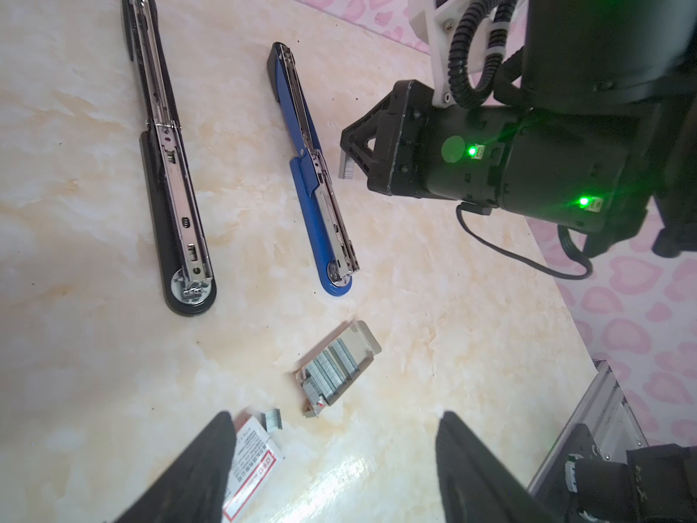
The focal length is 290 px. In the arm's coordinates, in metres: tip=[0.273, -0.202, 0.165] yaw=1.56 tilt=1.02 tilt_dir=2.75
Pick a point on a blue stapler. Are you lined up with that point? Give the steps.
Blue stapler: pixel (334, 256)
Where the gripper would land if it went straight down: (219, 422)
Error right in the picture ~ 0.087 m
Error up in the picture ~ 0.140 m
Picture right, in the arm's axes = (cos(yaw), sin(yaw)) = (cos(1.56), sin(1.56)) = (0.011, 1.000)
Picture up, in the arm's axes = (-sin(yaw), cos(yaw)) = (-1.000, 0.011)
Move = error right * picture right + error up * picture up = 0.087 * (0.011, 1.000) + 0.140 * (-1.000, 0.011) = (-0.139, 0.089) m
New position = tip + move = (0.273, -0.202) + (-0.139, 0.089) = (0.134, -0.113) m
Length of the move = sqrt((-0.139)**2 + 0.089**2) = 0.165 m
Lined up (within 0.02 m)? 0.165 >= 0.02, so no
